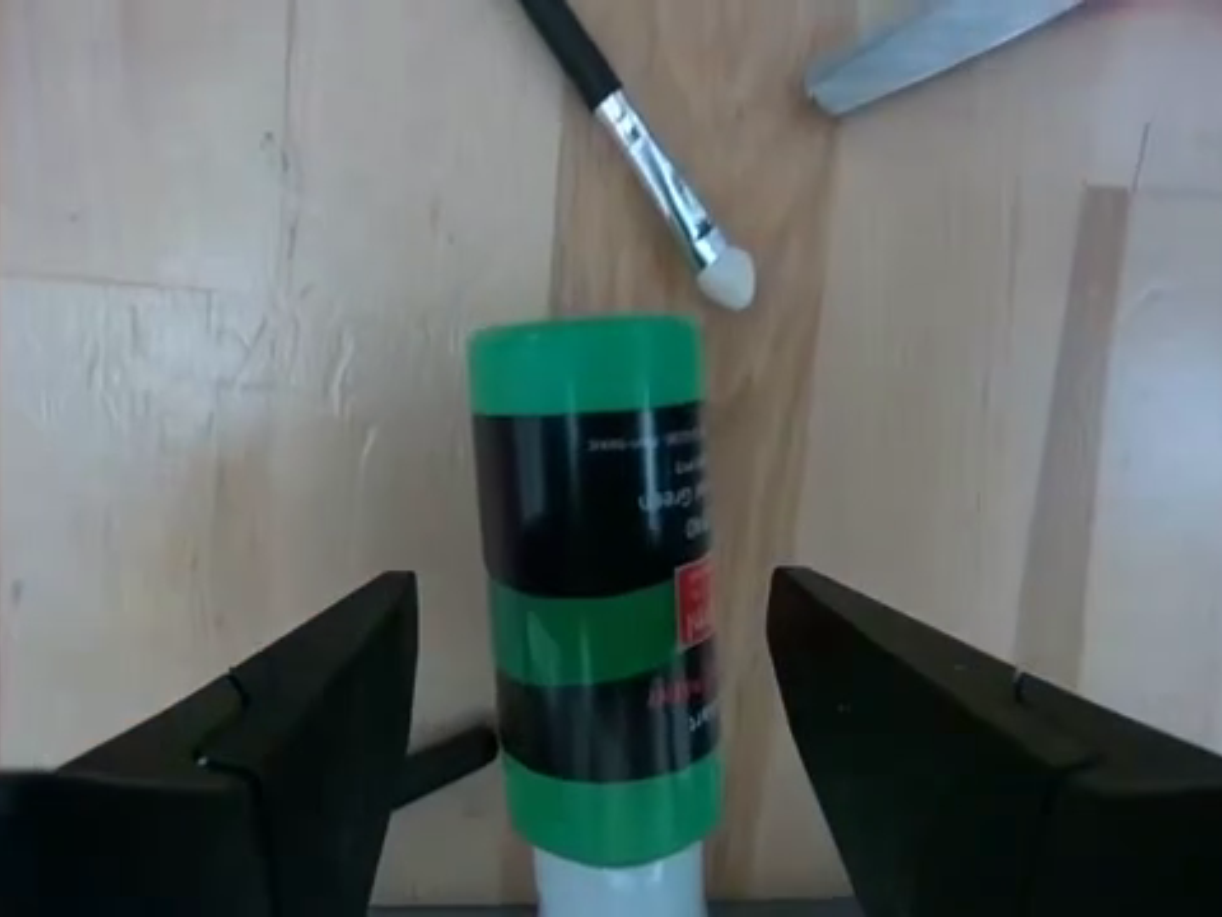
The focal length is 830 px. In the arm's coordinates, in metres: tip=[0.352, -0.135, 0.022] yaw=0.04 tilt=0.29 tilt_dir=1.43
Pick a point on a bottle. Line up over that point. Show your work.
Bottle: at (599, 612)
Going straight down, the gripper lands at: (608, 610)
Offset right in the picture ≈ -0.001 m
Offset up in the picture ≈ -0.001 m
Picture right, in the arm's axes = (cos(yaw), sin(yaw)) = (cos(0.04), sin(0.04)) = (0.999, 0.040)
Picture up, in the arm's axes = (-sin(yaw), cos(yaw)) = (-0.040, 0.999)
Move = offset right × picture right + offset up × picture up = -0.001 × (0.999, 0.040) + (-0.001) × (-0.040, 0.999) = (-0.001, -0.001) m
New position = tip + move = (0.352, -0.135) + (-0.001, -0.001) = (0.351, -0.136) m
Distance to move = √((-0.001)² + (-0.001)²) = 0.001 m
Lined up before the move (within 0.02 m)? 0.001 < 0.02, so yes
